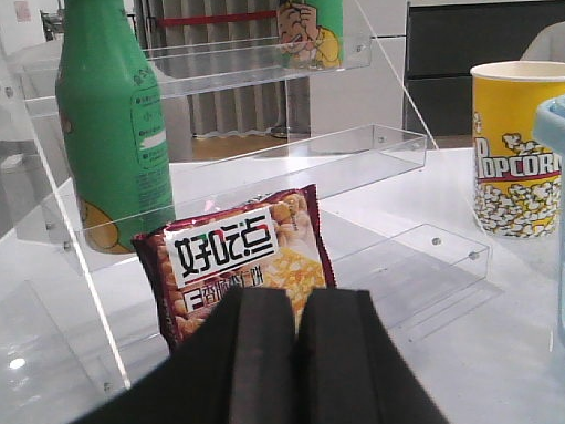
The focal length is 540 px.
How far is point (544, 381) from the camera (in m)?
0.38
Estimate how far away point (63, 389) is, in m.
0.40
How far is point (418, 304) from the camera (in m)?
0.48
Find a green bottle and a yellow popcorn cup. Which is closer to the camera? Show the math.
Green bottle: pixel (107, 94), depth ~ 33.7 cm
Yellow popcorn cup: pixel (518, 186), depth ~ 56.9 cm
Compare the depths: 33.7 < 56.9
Answer: green bottle
